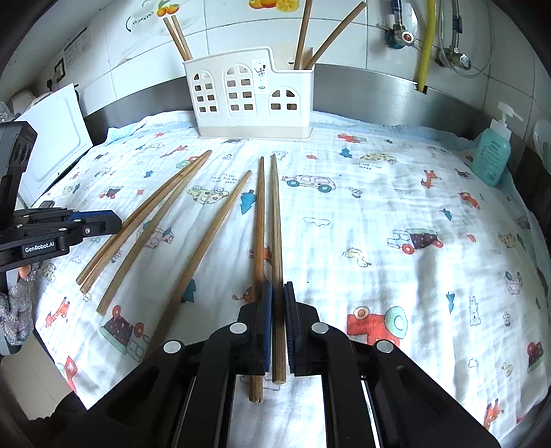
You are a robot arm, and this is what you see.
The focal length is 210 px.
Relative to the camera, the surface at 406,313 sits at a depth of 11.1 cm.
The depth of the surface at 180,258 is 15.3 cm.
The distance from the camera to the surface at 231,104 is 26.4 cm.
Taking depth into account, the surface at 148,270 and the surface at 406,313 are 19.0 cm apart.
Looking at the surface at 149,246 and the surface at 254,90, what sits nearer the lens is the surface at 149,246.
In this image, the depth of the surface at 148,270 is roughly 14.6 cm.
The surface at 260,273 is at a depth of 14.1 cm.
